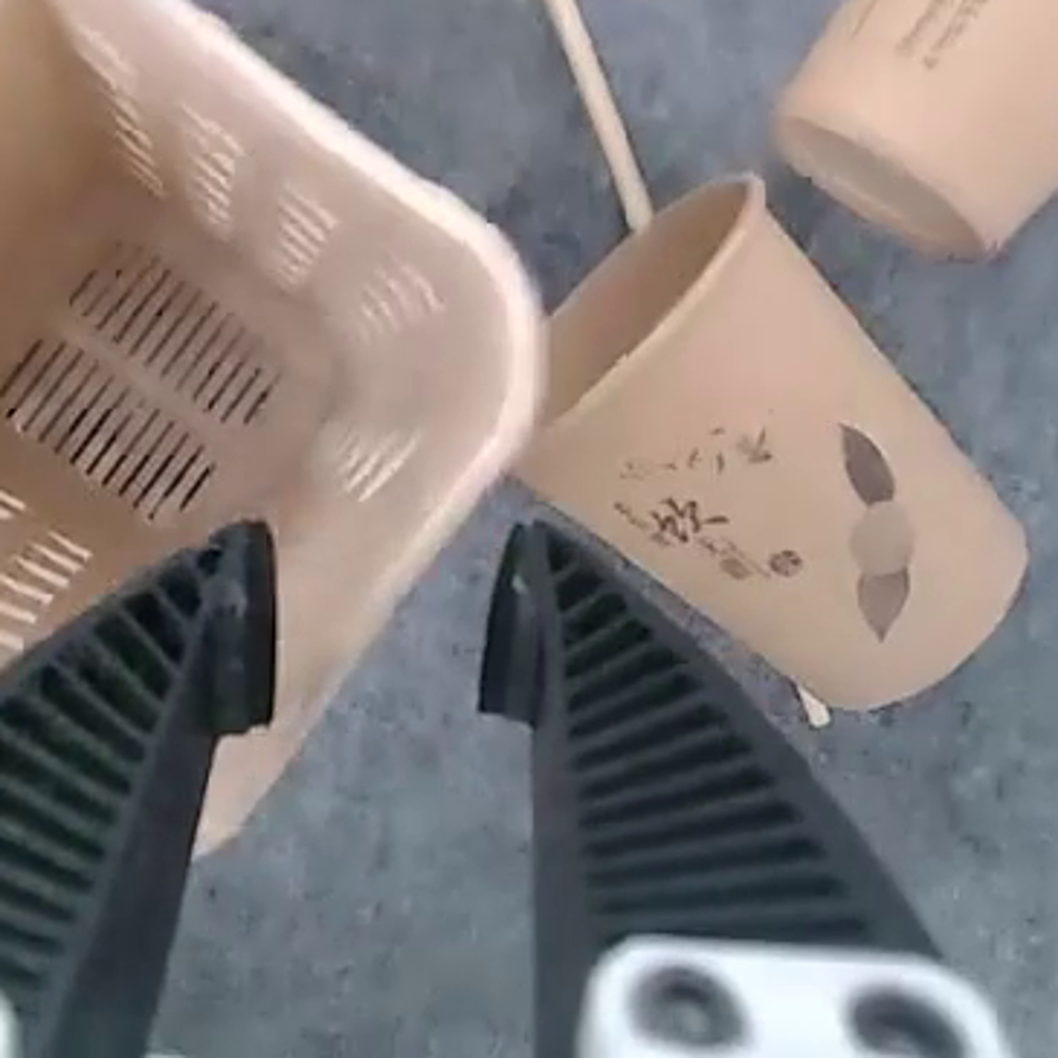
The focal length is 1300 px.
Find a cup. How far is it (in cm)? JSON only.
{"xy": [766, 465], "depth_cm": 22.4}
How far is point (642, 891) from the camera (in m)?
0.086
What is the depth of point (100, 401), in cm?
27.7
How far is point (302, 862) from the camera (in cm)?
28.0
